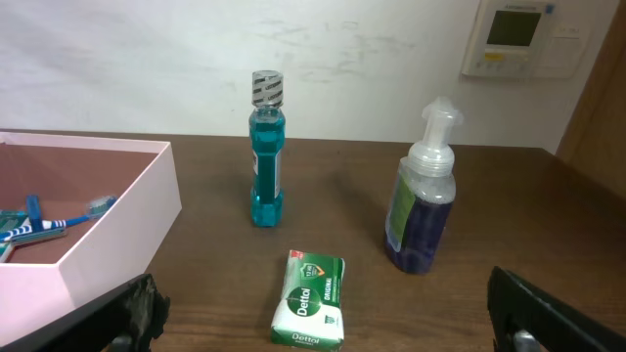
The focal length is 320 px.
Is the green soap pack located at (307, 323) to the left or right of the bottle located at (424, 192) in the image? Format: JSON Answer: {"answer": "left"}
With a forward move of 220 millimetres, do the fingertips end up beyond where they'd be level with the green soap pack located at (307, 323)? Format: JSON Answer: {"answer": true}
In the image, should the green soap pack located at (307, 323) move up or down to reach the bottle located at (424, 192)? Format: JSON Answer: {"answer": "up"}
